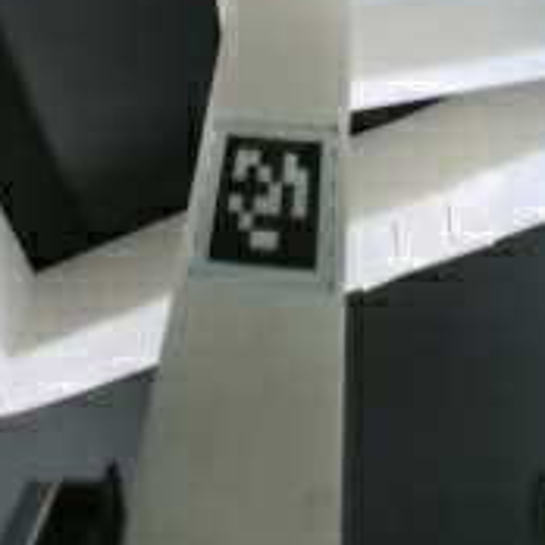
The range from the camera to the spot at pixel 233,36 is twelve centimetres.
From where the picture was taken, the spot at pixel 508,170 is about eighteen centimetres away.
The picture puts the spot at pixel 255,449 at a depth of eight centimetres.
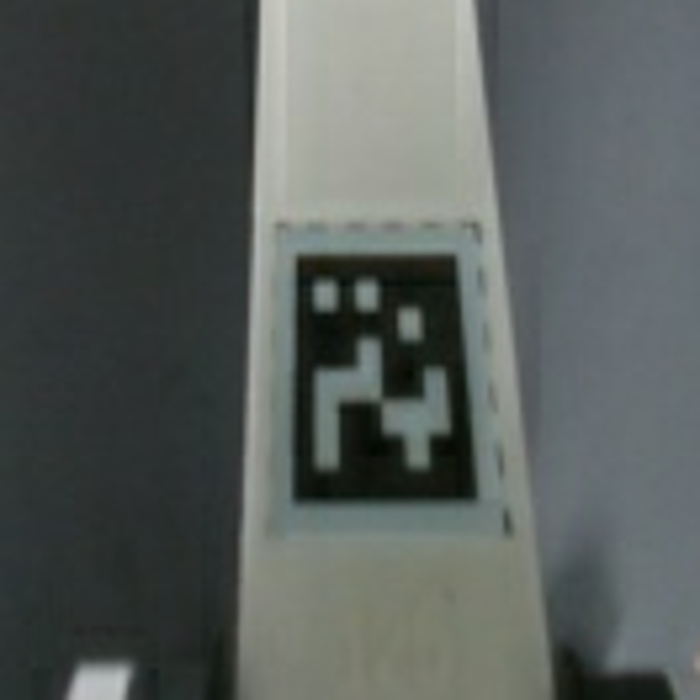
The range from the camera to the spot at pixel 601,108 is twenty-nine centimetres.
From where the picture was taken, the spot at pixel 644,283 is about thirty-two centimetres away.
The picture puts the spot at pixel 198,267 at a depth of thirty centimetres.
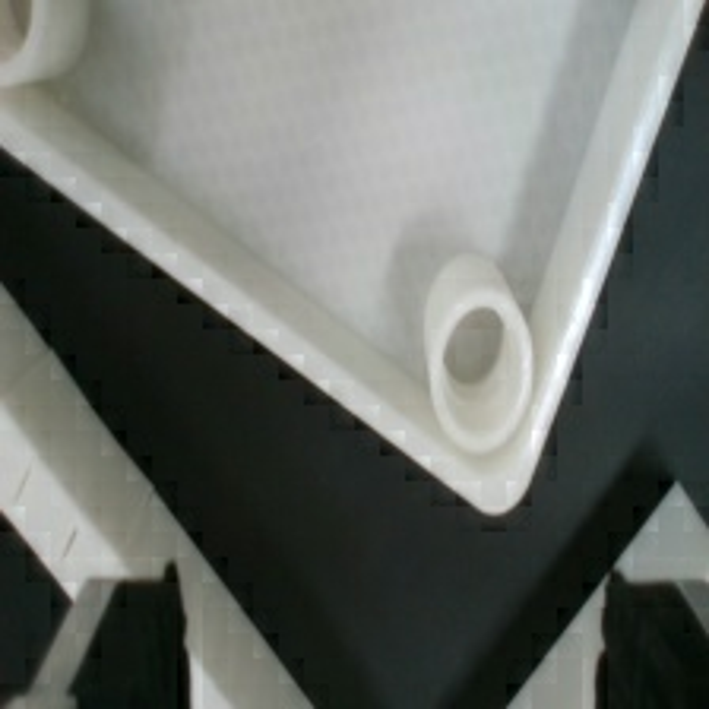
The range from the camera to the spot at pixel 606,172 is fifteen centimetres.
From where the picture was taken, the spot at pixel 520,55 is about seventeen centimetres away.
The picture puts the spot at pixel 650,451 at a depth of twenty centimetres.
